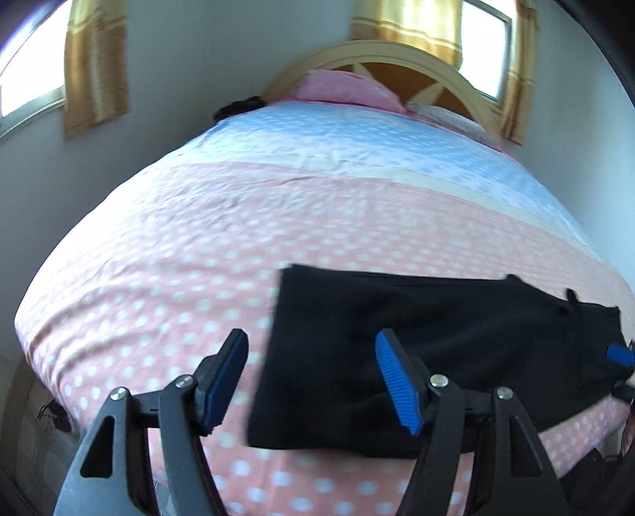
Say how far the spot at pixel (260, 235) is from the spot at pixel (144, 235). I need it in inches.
5.4
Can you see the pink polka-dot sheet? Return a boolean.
true
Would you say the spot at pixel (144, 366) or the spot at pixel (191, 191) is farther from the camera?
spot at pixel (191, 191)
